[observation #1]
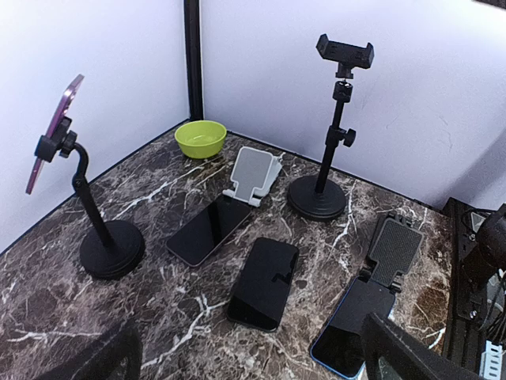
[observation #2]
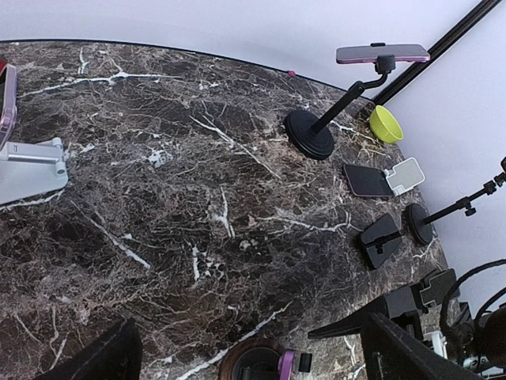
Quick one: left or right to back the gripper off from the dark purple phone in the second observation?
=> Left
